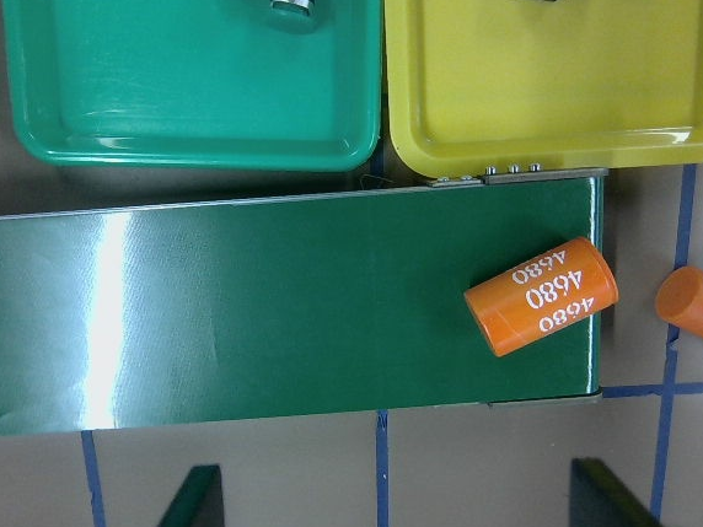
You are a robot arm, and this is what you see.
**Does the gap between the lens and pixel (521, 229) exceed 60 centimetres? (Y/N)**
N

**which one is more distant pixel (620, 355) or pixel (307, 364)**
pixel (620, 355)

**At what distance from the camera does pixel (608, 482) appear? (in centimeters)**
12.9

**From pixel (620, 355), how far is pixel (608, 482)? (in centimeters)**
37.2

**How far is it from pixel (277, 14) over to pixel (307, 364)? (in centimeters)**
24.6

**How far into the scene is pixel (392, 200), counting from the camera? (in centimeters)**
36.6

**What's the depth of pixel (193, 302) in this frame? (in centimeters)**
37.9

